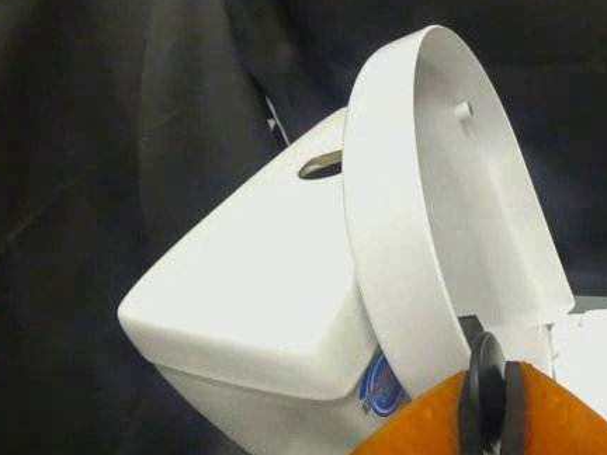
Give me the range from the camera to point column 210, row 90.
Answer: 103.2 centimeters
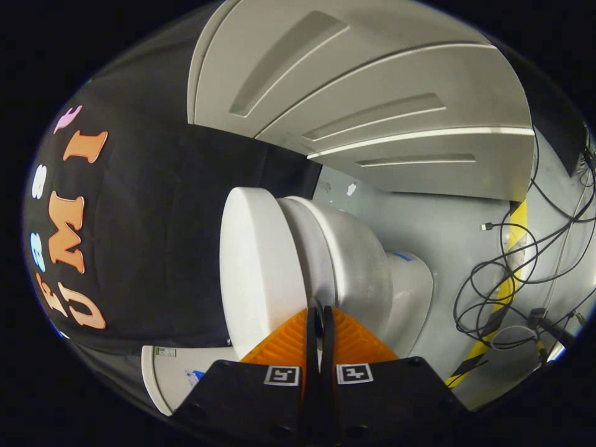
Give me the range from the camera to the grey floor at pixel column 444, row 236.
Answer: 34.7 centimeters
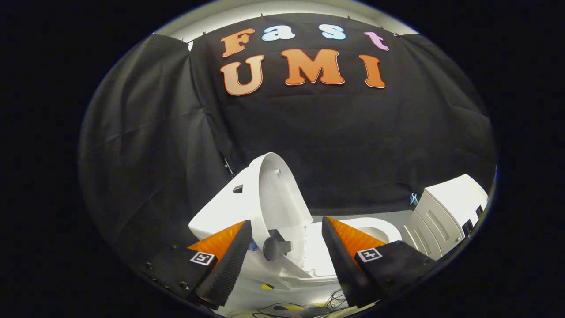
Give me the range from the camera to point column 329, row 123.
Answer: 88.4 centimeters
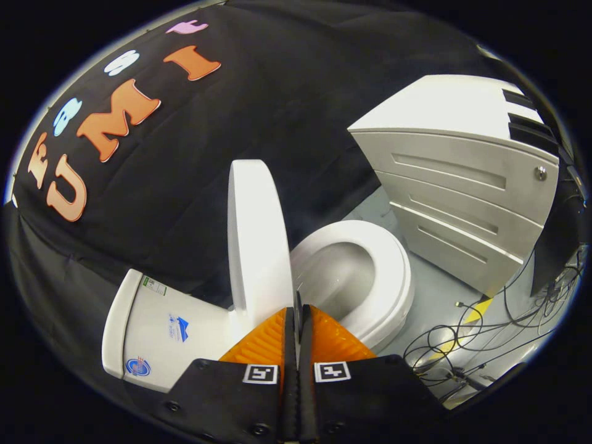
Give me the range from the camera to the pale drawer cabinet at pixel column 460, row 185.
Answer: 22.3 centimeters
